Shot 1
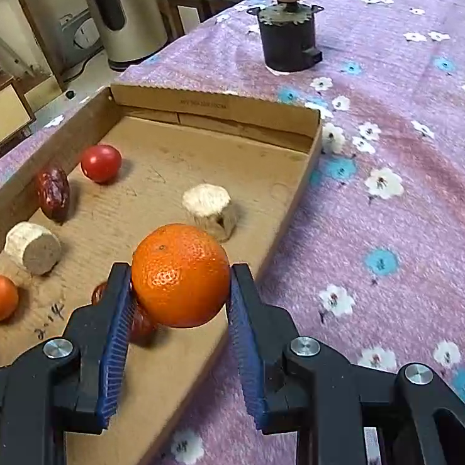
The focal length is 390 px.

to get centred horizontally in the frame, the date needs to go right.
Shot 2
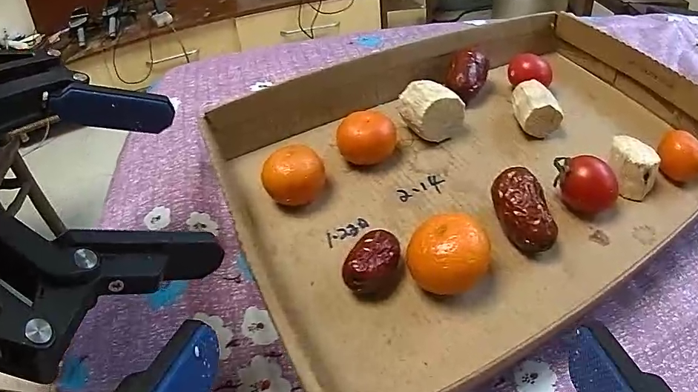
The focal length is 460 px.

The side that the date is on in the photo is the right.
